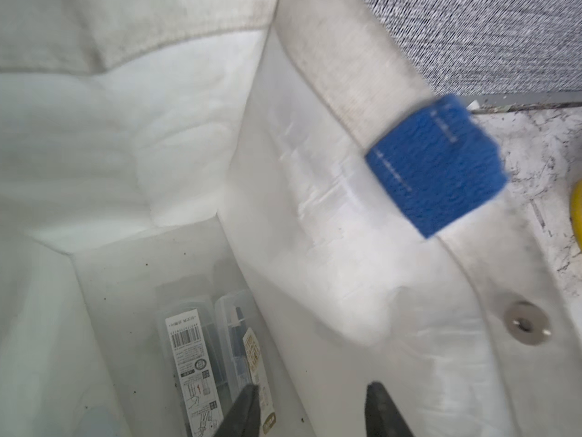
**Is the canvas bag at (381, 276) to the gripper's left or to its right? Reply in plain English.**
right

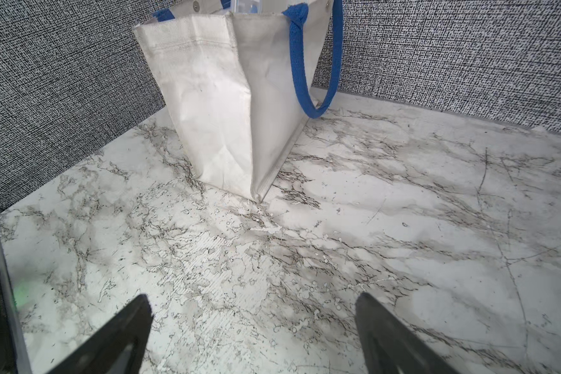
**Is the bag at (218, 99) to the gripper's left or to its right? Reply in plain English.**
left

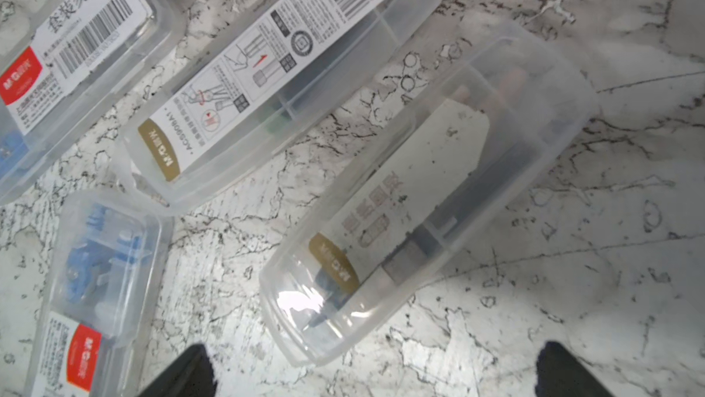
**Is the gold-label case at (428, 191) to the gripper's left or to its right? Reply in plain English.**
right

